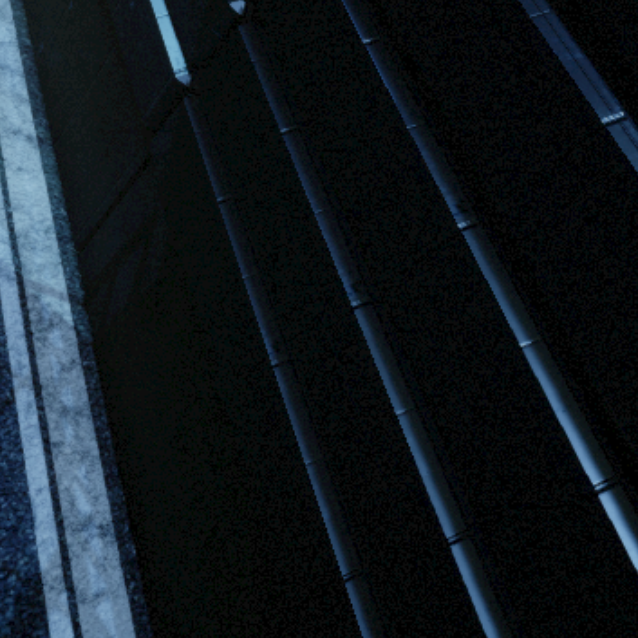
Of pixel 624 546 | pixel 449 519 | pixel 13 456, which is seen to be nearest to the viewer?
pixel 624 546

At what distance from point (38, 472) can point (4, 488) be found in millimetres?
316

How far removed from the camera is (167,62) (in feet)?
17.8

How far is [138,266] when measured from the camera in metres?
6.28

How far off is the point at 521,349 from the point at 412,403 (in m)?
0.87

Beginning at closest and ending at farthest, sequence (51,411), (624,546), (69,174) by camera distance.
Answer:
(624,546) < (51,411) < (69,174)

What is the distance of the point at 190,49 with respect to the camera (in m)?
5.16

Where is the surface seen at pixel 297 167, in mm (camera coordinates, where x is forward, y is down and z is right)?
(4209, -1145, -150)

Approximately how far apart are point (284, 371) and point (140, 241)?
274 cm

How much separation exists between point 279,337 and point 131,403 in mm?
2609

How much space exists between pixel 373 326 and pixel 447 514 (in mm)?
1196

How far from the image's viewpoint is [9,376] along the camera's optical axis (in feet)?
20.8

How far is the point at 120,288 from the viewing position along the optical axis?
21.5 feet

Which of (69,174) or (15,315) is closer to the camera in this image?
(15,315)

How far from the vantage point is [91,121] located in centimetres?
707

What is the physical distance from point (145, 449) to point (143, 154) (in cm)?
305

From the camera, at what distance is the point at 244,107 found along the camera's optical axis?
4.62 metres

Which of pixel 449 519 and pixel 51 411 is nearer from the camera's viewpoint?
pixel 449 519

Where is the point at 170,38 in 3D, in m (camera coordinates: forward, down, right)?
(5.48, -2.76, -1.44)

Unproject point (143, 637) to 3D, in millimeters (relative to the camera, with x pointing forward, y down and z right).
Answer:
(6069, 2946, -1618)

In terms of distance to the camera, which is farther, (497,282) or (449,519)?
(449,519)

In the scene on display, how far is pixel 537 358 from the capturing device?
2.99 m

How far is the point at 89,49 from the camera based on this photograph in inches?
280
